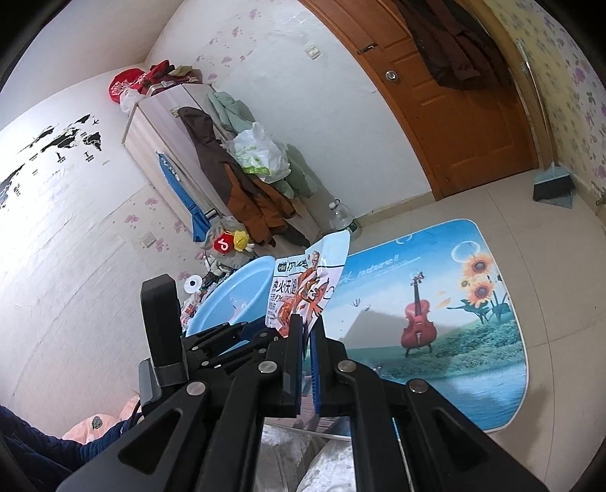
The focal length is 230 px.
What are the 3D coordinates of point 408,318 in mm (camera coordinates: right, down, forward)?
(138, 79, 279)

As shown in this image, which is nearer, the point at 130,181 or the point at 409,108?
the point at 409,108

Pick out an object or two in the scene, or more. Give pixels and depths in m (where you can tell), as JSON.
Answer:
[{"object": "broom", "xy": [552, 185]}, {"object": "held packet", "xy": [303, 288], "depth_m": 0.147}, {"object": "basin", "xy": [234, 291], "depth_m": 0.574}]

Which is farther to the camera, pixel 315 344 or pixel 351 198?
pixel 351 198

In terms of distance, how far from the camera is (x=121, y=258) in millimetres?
1127

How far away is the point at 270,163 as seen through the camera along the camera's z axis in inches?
48.79

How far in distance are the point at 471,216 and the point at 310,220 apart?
1263mm

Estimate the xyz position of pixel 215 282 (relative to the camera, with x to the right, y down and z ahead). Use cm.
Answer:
(-55.4, 14.1, 137.2)

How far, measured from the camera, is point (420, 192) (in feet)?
4.862

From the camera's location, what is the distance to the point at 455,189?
132.2 centimetres

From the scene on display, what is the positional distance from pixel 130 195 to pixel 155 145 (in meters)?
0.403

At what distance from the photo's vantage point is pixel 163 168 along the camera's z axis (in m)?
1.128

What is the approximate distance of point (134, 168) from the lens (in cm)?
125.9

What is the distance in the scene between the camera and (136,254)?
1211 millimetres

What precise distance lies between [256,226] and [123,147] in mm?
1271

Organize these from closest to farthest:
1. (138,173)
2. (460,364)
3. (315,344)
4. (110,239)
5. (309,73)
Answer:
1. (315,344)
2. (460,364)
3. (110,239)
4. (309,73)
5. (138,173)

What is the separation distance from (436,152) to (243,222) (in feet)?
4.343

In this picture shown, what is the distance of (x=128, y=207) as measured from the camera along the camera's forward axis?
3.964 feet
